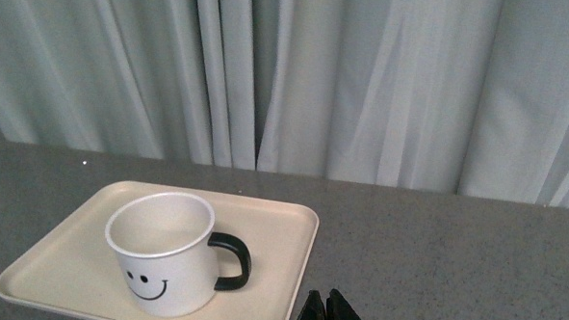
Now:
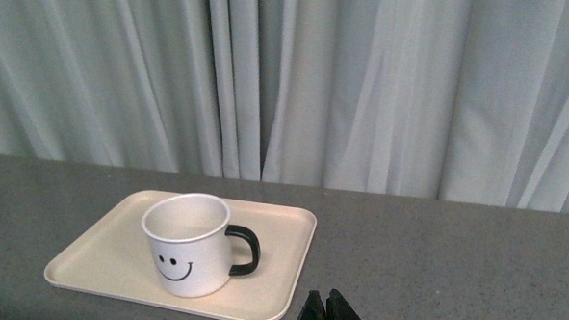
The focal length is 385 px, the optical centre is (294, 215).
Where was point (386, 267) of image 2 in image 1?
[400, 279]
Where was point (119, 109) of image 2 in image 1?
[94, 87]
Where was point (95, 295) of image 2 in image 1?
[56, 312]
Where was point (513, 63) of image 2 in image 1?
[562, 34]
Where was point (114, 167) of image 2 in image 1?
[91, 152]
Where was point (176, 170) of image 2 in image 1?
[161, 155]
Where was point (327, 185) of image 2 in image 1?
[331, 176]
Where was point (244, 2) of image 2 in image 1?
out of view
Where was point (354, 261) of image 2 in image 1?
[363, 271]
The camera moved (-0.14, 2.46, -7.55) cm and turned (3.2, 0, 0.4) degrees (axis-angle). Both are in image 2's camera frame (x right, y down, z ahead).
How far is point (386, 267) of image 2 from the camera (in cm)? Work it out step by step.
In image 1: (400, 279)
Lens distortion: small
Corrected for the turn = (400, 279) rotated by (-3.2, 0, -0.4) degrees = (402, 301)
Disparity in y = 301 - 267 = 34 px
Pixels from centre = 301 - 215 = 86 px
Depth = (focal length · move down - pixels from centre · move ahead) / disparity = (385 · 2.46 - 86 · (-7.55)) / 34 = (947.1 - (-649.3)) / 34 = 1596.4 / 34 = 47.0 cm
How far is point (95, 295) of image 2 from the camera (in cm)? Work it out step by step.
In image 1: (56, 312)
Lens distortion: small
Corrected for the turn = (56, 312) rotated by (-3.2, 0, -0.4) degrees = (53, 337)
Disparity in x = 53 - 95 = -42 px
Pixels from centre = 53 - 294 = -241 px
Depth = (focal length · move right - pixels from centre · move ahead) / disparity = (385 · (-0.14) - (-241) · (-7.55)) / (-42) = (-53.9 - 1819.55) / (-42) = -1873.45 / (-42) = 44.6 cm
